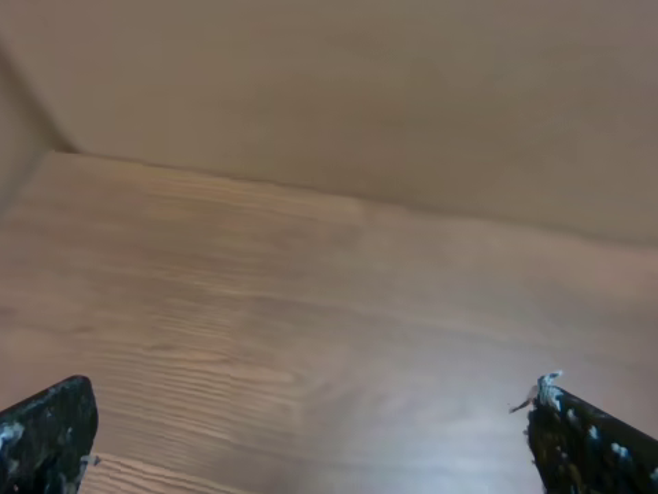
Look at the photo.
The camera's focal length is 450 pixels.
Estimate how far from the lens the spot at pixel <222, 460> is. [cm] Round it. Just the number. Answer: 45
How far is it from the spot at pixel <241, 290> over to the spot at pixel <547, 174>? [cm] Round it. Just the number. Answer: 39
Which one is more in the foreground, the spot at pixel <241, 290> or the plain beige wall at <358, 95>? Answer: plain beige wall at <358, 95>
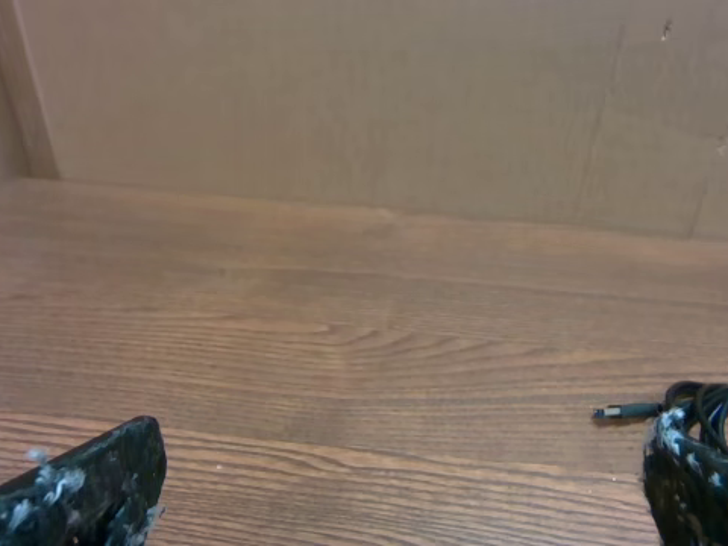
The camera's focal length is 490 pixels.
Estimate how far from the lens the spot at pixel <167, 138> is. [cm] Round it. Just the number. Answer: 64
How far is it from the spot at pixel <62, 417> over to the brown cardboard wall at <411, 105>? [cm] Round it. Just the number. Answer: 45
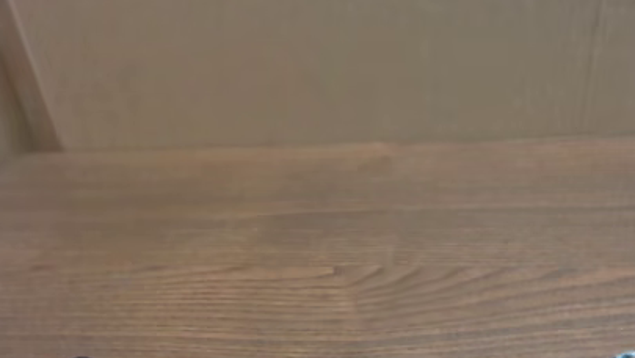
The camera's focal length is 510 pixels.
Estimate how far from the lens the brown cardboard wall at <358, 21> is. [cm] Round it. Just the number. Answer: 57
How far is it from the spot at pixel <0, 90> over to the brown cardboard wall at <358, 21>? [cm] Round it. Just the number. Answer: 48
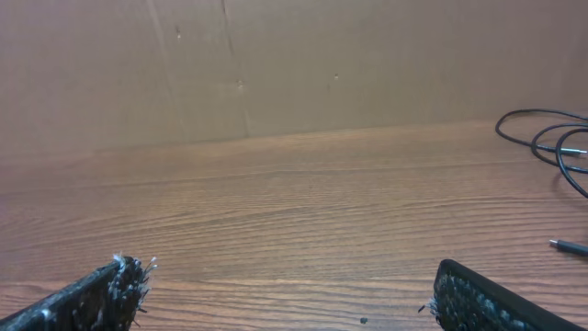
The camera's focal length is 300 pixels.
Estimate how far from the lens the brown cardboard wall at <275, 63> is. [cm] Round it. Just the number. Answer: 58
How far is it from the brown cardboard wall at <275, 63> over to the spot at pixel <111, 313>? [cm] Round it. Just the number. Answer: 55
